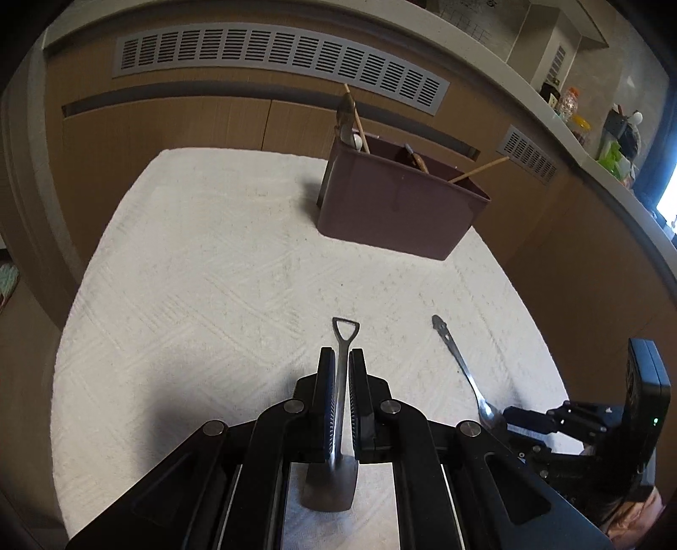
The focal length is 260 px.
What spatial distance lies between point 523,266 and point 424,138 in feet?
2.019

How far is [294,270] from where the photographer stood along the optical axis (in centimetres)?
23.6

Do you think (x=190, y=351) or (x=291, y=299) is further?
(x=291, y=299)

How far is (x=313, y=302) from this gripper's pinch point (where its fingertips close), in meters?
0.095

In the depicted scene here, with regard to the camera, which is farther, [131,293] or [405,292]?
[405,292]

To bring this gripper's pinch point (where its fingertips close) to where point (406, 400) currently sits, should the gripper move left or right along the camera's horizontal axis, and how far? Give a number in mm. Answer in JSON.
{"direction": "right", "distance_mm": 52}

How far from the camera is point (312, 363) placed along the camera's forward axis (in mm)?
184

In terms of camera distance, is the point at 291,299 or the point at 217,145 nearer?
the point at 291,299

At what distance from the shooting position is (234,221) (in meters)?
0.255

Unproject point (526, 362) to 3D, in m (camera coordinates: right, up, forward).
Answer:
(0.231, -0.095, 0.252)

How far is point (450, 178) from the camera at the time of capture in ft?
1.012

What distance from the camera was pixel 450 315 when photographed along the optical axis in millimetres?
262

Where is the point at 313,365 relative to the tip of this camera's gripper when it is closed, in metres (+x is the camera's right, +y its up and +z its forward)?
(-0.019, -0.023, 0.053)

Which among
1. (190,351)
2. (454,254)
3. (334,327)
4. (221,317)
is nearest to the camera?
(190,351)

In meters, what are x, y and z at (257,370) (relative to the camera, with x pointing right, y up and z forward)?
(-0.057, -0.058, 0.167)

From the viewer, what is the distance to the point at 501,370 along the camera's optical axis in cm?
23.1

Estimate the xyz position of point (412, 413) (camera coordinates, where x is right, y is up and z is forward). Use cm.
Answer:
(2.3, -4.0, 7.2)

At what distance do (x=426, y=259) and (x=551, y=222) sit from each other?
2.252ft

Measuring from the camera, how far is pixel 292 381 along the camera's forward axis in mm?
170

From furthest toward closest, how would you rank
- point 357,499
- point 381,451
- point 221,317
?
point 221,317
point 357,499
point 381,451

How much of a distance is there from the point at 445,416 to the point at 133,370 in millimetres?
240

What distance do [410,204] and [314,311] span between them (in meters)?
0.147

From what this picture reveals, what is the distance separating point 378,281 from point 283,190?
177 mm

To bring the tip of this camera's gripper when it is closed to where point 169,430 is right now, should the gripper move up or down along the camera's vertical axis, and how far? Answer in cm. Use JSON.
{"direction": "down", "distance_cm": 5.5}

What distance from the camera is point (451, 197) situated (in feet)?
0.815

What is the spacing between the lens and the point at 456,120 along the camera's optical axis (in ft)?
1.319

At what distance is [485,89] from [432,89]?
126 mm
